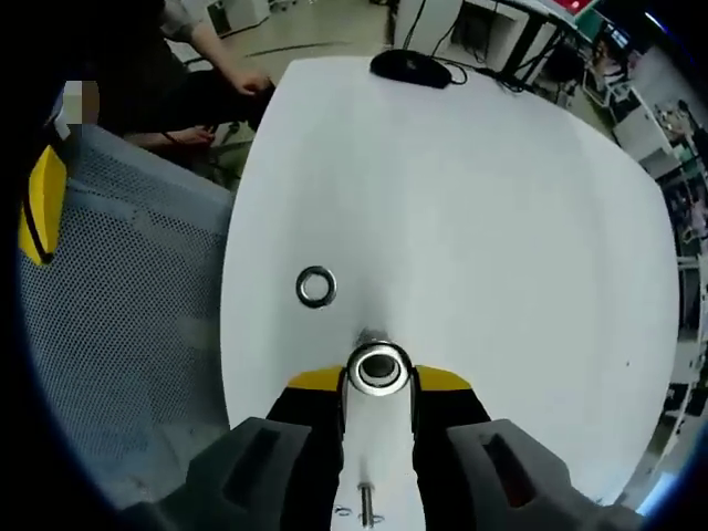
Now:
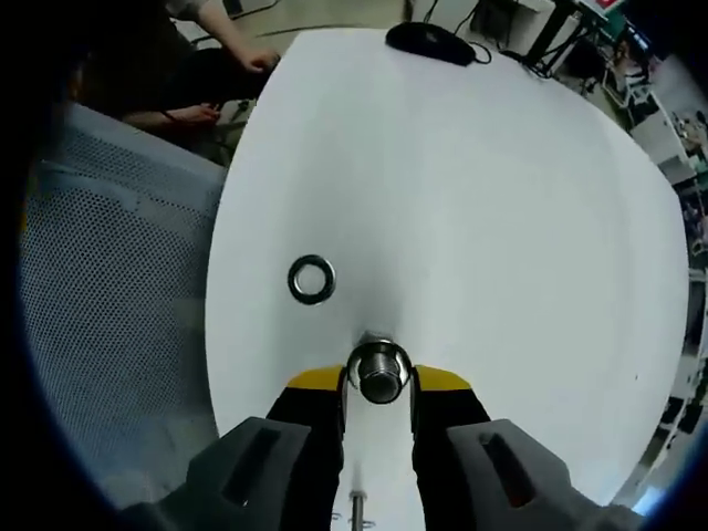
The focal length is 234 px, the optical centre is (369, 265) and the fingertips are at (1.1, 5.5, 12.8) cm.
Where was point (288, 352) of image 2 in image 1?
[296, 351]
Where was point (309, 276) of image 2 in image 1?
[314, 284]
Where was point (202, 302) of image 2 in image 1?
[215, 312]
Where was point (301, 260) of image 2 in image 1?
[307, 270]
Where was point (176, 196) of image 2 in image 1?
[186, 215]
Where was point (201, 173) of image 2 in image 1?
[209, 193]
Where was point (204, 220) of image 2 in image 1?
[215, 238]
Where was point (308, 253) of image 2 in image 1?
[312, 265]
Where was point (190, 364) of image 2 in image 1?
[203, 373]
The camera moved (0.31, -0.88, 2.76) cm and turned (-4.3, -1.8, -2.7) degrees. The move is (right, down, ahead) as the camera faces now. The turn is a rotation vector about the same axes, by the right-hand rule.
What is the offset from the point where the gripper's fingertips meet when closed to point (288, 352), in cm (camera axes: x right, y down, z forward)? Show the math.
Same point in image 1: (296, 351)
Lens distortion: small
Corrected for the turn = (296, 351) rotated by (4.3, 1.8, 2.7) degrees = (302, 328)
Disparity in y = 328 - 352 = -24 px
Pixels from centre = 328 - 265 = 63 px
Depth = (focal length * move down - pixels from centre * move ahead) / disparity = (234 * (-0.88) - 63 * 2.76) / (-24) = (-205.92 - 173.88) / (-24) = -379.8 / (-24) = 15.8 cm
Right of the camera ≈ -6.0 cm
Down from the camera ≈ 6.4 cm
From the fingertips = (right, down, depth) - fingertips = (-6.0, 6.4, 15.8) - (1.1, 5.5, 12.8) = (-7.1, 0.9, 3.0) cm
If I closed now, would that point be between the fingertips? no
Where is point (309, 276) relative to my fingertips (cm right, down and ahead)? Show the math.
Same point in image 1: (314, 284)
Lens distortion: small
Corrected for the turn = (314, 284) rotated by (4.3, 1.8, 2.7) degrees = (321, 264)
Disparity in x = 321 - 309 = 12 px
Pixels from centre = 321 - 369 = -48 px
Depth = (focal length * move right - pixels from centre * move ahead) / disparity = (234 * 0.31 - (-48) * 2.76) / 12 = (72.54 - (-132.48)) / 12 = 205.02 / 12 = 17.1 cm
Right of the camera = (x - centre x) * depth / focal length = (309 - 369) * 17.1 / 234 = -4.4 cm
Down from the camera = (y - centre y) * depth / focal length = (276 - 265) * 17.1 / 234 = 0.8 cm
From the fingertips = (right, down, depth) - fingertips = (-4.4, 0.8, 17.1) - (1.1, 5.5, 12.8) = (-5.5, -4.7, 4.3) cm
If I closed now, would that point be between the fingertips? no
